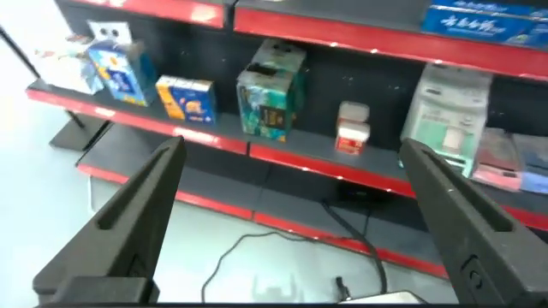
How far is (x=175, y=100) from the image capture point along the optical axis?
2.653 feet

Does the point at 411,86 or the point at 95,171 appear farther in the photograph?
the point at 95,171

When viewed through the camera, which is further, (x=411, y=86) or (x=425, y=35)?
(x=411, y=86)

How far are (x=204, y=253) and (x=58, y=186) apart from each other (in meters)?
0.73

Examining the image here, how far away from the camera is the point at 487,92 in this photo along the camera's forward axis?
75.3cm

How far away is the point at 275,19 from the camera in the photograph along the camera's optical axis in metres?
0.52

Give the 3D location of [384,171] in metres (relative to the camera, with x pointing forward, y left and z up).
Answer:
(0.774, -0.310, -0.037)

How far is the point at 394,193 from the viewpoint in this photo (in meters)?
1.11

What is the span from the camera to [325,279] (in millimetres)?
1070

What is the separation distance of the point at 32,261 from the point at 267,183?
0.92 metres

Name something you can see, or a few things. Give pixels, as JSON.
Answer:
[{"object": "cable", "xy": [355, 233]}]

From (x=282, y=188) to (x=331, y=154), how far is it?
36.8cm

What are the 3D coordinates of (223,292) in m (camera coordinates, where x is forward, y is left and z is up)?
(1.045, 0.183, -0.499)

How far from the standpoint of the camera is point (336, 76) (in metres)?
0.85

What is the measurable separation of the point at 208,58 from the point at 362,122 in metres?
0.54

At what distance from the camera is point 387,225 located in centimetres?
107.4

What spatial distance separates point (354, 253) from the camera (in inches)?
43.94

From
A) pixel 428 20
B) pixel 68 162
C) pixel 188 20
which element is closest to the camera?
pixel 428 20
